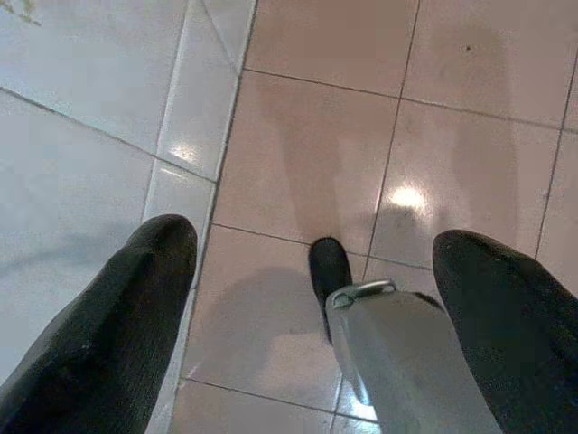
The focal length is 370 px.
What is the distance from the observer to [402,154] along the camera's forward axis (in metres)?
0.640

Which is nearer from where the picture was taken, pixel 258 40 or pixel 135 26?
pixel 135 26

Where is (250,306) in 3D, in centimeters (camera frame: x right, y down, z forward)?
(-7.1, 16.1, 65.7)

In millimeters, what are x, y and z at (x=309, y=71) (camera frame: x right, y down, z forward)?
(33, -253, 644)

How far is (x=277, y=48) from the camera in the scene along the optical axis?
0.645 metres

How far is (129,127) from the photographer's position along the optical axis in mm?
349

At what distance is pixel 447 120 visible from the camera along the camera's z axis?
0.636 m

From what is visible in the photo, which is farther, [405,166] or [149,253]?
[405,166]

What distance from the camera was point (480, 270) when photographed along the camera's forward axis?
0.079 meters

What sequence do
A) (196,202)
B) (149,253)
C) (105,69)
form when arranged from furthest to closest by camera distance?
(196,202)
(105,69)
(149,253)

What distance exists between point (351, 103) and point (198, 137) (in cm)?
28.1

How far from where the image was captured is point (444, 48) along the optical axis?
0.634 meters

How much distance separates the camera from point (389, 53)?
0.638 meters

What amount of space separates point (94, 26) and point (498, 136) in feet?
2.029

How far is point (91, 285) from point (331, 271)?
1.933 feet

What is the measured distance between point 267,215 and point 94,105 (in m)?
0.389

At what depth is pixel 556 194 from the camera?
62.8 cm

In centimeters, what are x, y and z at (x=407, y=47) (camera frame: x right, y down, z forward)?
(20.3, -29.3, 63.7)

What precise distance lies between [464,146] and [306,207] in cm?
29.3

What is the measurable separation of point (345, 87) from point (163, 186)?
0.370 m

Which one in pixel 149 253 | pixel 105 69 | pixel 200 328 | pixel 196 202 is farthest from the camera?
pixel 200 328

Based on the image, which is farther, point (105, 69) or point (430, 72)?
point (430, 72)

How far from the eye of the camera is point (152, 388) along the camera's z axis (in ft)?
0.247
